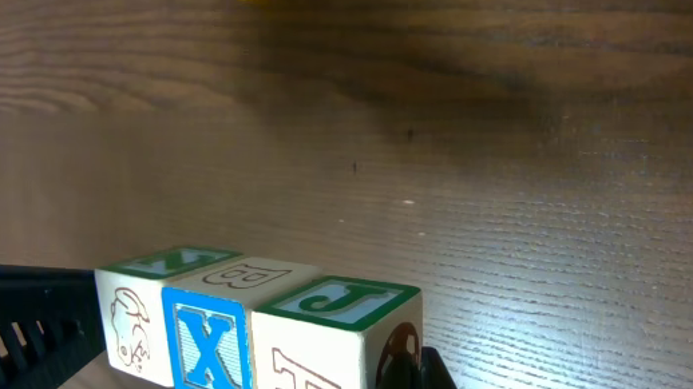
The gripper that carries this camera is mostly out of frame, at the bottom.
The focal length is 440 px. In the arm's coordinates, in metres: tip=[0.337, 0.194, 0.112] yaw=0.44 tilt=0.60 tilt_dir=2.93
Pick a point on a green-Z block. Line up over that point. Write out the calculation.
Green-Z block: at (341, 302)
Going straight down, the gripper lands at: (529, 284)
Gap right in the image ≈ -0.016 m
Gap up in the image ≈ 0.016 m (as if seen from straight overhead; perspective puts the point's pixel below the landing spot)
Image right, in the arm's axes = (cos(yaw), sin(yaw)) = (cos(0.44), sin(0.44)) = (0.905, 0.426)
Image up, in the arm's axes = (-sin(yaw), cos(yaw)) = (-0.426, 0.905)
Move = gap right × image right + gap up × image up = -0.016 × (0.905, 0.426) + 0.016 × (-0.426, 0.905) = (-0.021, 0.008) m
New position = tip + move = (0.337, 0.194) + (-0.021, 0.008) = (0.316, 0.202) m
Length of the move = √((-0.021)² + 0.008²) = 0.022 m
Lined up before moving (within 0.02 m)? 0.022 ≥ 0.02, so no
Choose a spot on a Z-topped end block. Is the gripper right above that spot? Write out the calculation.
Z-topped end block: at (133, 281)
Going straight down, the gripper lands at: (529, 284)
Gap right in the image ≈ -0.073 m
Gap up in the image ≈ 0.018 m
Image right, in the arm's axes = (cos(yaw), sin(yaw)) = (cos(0.44), sin(0.44)) = (0.905, 0.426)
Image up, in the arm's axes = (-sin(yaw), cos(yaw)) = (-0.426, 0.905)
Move = gap right × image right + gap up × image up = -0.073 × (0.905, 0.426) + 0.018 × (-0.426, 0.905) = (-0.074, -0.015) m
New position = tip + move = (0.337, 0.194) + (-0.074, -0.015) = (0.263, 0.179) m
Length of the move = √((-0.074)² + (-0.015)²) = 0.076 m
Lined up (within 0.02 m)? 0.076 ≥ 0.02, so no
